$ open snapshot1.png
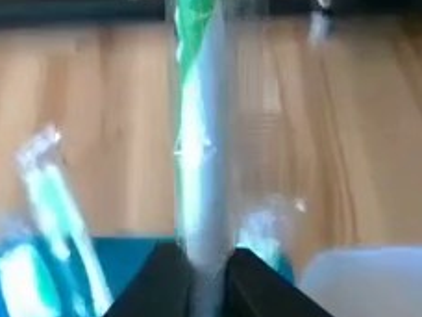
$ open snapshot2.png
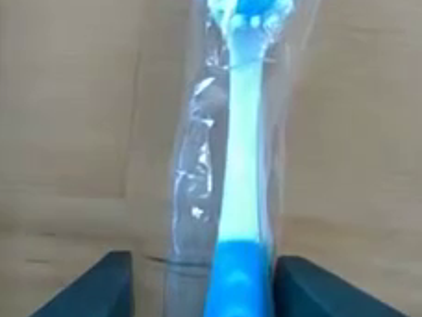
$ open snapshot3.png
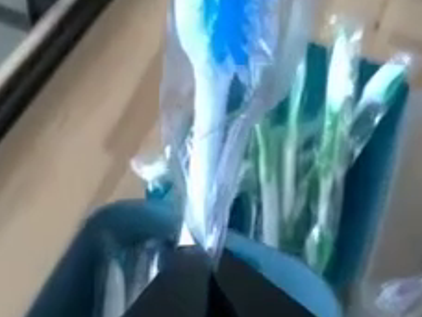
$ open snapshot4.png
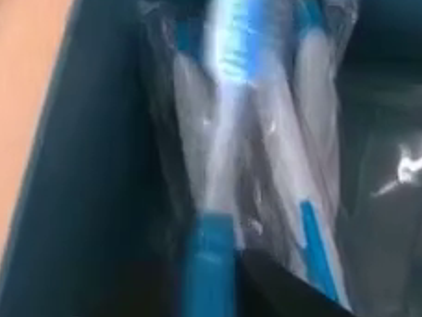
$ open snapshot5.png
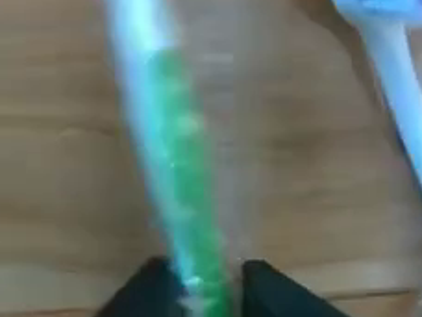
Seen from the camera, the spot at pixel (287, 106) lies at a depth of 10.2 centimeters.
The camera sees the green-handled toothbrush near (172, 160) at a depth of 9.7 centimeters.
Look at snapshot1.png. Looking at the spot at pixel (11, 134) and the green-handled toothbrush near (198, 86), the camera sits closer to the green-handled toothbrush near (198, 86).
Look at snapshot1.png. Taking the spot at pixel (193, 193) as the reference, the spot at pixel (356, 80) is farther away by 29.6 centimeters.
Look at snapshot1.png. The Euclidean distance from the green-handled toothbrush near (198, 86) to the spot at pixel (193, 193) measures 1.7 centimeters.
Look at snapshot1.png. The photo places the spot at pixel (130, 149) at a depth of 35.7 centimeters.
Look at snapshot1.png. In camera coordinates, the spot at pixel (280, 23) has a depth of 42.8 centimeters.
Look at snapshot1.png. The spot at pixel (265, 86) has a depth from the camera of 38.9 centimeters.
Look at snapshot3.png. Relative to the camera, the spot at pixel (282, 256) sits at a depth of 32.4 centimeters.
